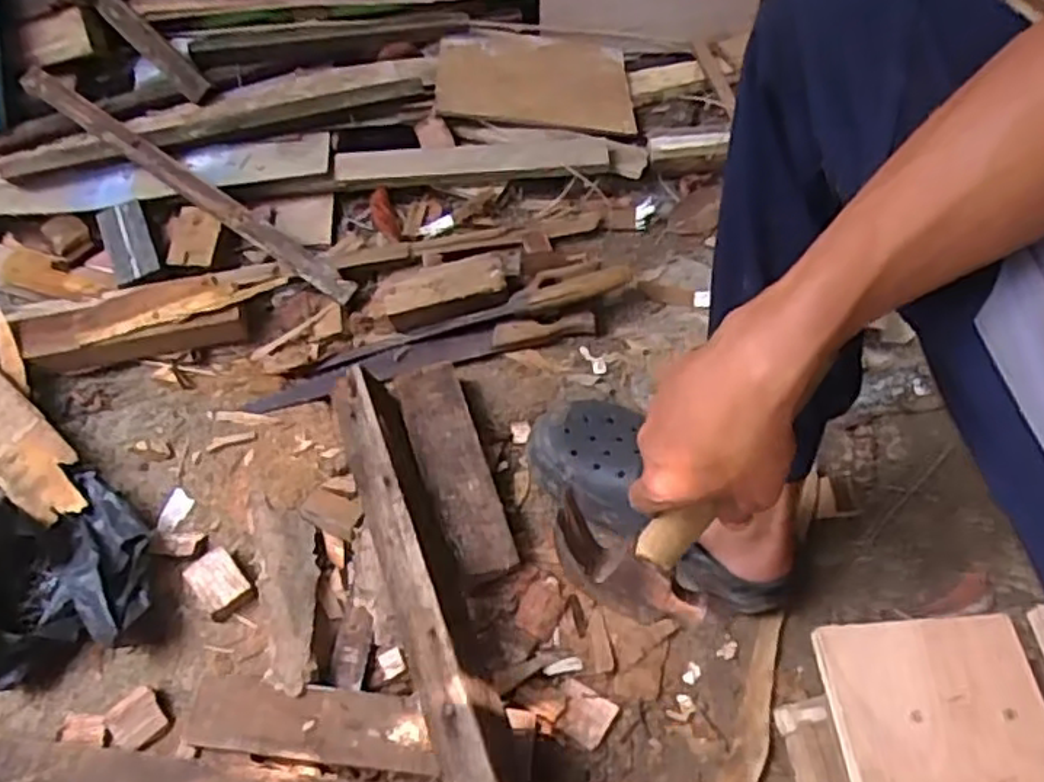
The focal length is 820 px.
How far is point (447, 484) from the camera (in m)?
0.790
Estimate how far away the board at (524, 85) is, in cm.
113.1
